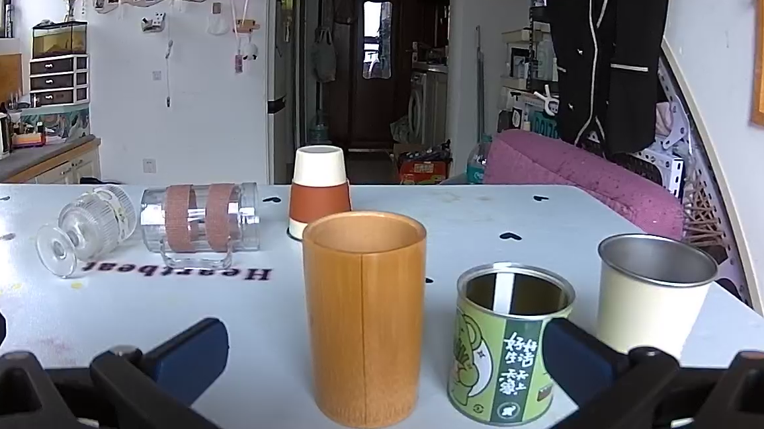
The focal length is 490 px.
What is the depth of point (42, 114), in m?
2.19
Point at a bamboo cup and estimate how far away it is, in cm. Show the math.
Position in the image: (364, 315)
Edges: (307, 320), (423, 320)
Apparent size = 423 - 307 = 116 px
True size ≈ 6.5 cm
Depth = focal length · true size / apparent size = 490 · 6.5 / 116 = 27.5 cm
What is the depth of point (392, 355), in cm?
26.5
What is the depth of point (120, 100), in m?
2.50
